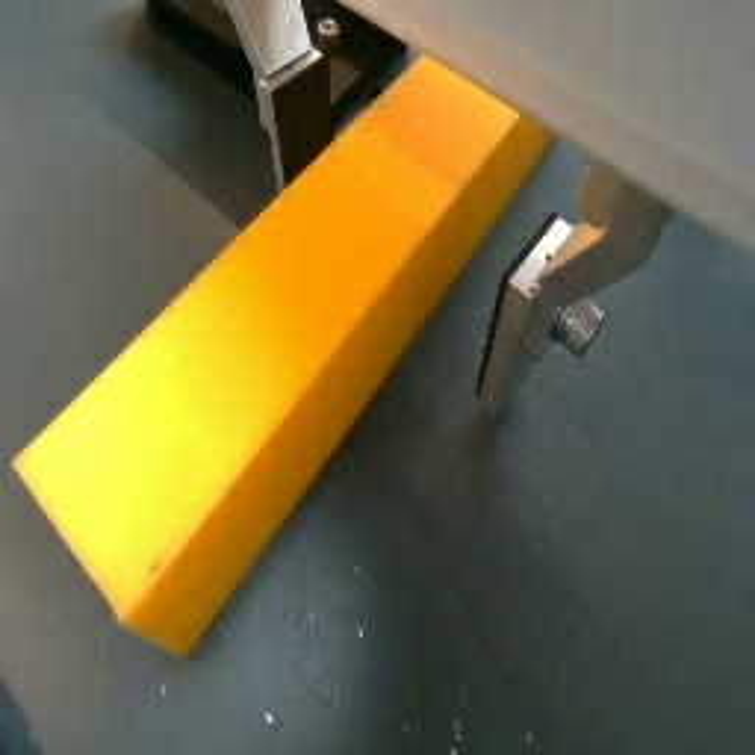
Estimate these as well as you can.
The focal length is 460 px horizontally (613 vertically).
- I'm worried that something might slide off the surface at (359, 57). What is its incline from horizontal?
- about 1 degree
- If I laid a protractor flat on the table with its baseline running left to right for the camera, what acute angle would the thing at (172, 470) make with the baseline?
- about 51 degrees
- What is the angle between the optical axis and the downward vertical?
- about 31 degrees
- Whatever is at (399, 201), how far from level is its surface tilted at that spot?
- about 0 degrees
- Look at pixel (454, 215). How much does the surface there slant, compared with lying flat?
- about 89 degrees
